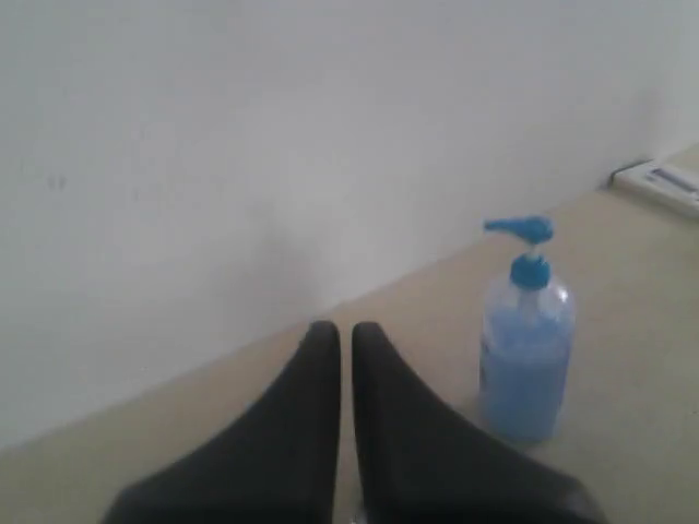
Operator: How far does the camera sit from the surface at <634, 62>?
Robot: 95.8 cm
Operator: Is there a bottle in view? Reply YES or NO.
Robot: YES
